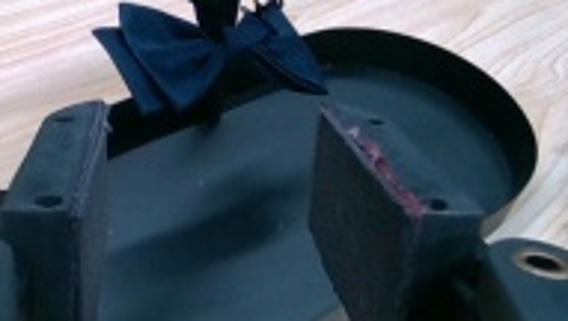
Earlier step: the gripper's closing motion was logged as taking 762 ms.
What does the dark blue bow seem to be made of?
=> It seems to be made of fabric.
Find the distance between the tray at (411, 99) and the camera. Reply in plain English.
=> Along the camera's viewing axis, the tray at (411, 99) is 43.0 cm out.
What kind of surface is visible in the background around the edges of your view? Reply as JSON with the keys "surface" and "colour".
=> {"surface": "wood-grain surface", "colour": "light brown"}
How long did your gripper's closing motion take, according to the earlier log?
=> The closing motion was logged as taking 762 ms.
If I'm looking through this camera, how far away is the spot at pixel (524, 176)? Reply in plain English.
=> The camera sees the spot at pixel (524, 176) at a depth of 37.3 cm.
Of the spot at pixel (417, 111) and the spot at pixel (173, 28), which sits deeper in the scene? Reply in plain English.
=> Between the spot at pixel (417, 111) and the spot at pixel (173, 28), the one lying at greater depth is the spot at pixel (417, 111).
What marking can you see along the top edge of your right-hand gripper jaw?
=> There is a rough, reddish-pink strip along its edge.
